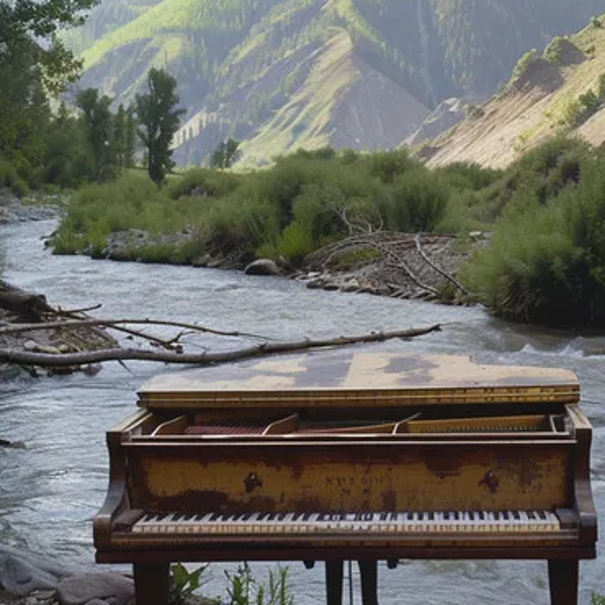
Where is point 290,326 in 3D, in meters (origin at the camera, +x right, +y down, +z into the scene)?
(-0.18, 0.36, 16.33)

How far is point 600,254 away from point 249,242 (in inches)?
491

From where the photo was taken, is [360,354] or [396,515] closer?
[396,515]

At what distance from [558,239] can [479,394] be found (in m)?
12.1

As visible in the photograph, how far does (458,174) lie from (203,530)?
3781 cm

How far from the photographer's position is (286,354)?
12.6 metres

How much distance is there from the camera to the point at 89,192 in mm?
40064

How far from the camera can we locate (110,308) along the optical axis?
60.8 ft

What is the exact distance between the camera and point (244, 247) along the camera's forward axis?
26737 mm

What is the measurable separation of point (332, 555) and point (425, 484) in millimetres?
412

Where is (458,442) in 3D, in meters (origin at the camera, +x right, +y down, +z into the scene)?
(0.56, 0.50, 3.73)

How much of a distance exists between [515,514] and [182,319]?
45.7 ft

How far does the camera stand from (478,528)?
362cm

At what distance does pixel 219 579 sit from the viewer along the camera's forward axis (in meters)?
6.17

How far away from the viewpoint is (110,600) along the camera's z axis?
5.33 metres

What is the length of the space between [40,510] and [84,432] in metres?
2.46

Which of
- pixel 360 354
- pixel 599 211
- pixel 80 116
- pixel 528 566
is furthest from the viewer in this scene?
pixel 80 116

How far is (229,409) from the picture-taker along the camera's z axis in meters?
4.35

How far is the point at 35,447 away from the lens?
30.5ft

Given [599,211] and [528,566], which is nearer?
[528,566]

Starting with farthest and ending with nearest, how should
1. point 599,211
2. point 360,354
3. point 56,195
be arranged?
point 56,195
point 599,211
point 360,354

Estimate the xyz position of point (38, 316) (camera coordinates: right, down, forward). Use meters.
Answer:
(-3.69, 0.18, 15.08)

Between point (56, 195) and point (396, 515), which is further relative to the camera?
point (56, 195)
